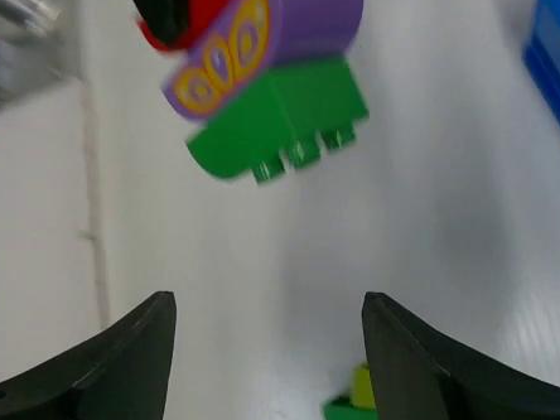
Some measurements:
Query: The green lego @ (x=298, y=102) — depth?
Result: Approximately 12.4 cm
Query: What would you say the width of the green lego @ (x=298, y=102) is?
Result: Approximately 2.4 cm
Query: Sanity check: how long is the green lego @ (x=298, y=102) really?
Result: Approximately 5.2 cm
